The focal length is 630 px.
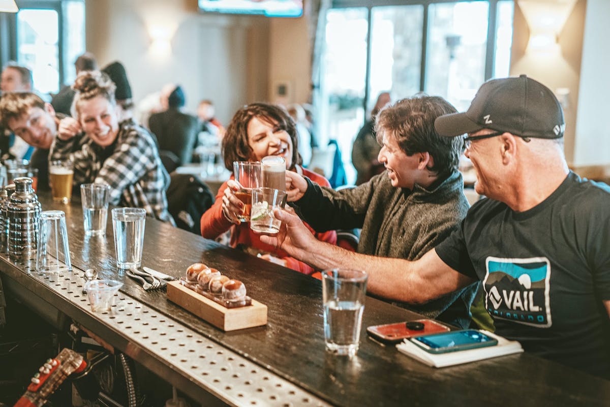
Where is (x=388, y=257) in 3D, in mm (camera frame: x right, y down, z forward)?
(267, 172, 2025)

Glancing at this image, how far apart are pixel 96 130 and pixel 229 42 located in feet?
25.6

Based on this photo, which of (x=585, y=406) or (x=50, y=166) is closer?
(x=585, y=406)

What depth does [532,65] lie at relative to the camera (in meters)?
6.76

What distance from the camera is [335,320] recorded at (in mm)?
1218

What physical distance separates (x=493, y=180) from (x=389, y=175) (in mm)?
533

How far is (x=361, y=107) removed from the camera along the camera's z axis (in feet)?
33.4

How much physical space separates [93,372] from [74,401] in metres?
0.14

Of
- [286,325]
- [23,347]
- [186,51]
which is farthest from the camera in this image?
[186,51]

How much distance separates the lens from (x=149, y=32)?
980 centimetres

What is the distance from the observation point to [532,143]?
1.54 metres

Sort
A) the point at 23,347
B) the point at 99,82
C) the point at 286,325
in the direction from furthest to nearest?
the point at 99,82 → the point at 23,347 → the point at 286,325

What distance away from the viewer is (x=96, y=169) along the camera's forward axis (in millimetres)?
3250

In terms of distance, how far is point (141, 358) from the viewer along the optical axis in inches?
50.0

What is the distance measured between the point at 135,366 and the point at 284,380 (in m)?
0.66

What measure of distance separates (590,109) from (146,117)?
5.69 m

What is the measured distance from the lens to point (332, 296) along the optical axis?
1.22 m

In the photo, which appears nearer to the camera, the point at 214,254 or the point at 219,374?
the point at 219,374

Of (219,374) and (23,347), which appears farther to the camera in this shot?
(23,347)

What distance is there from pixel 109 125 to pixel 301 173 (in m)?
1.14

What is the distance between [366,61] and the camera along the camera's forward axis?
10031 mm

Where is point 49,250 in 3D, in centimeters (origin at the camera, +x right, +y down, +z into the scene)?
(-83, 15, 207)

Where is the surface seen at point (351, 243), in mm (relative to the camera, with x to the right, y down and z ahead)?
(187, 163, 2576)
